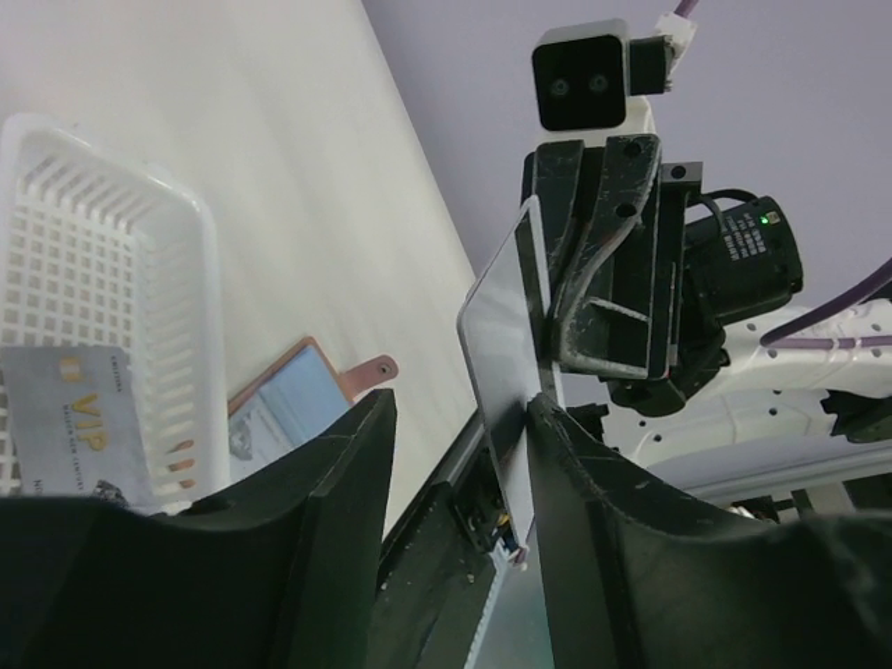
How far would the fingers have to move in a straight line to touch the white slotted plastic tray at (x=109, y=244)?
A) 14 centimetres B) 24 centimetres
B)
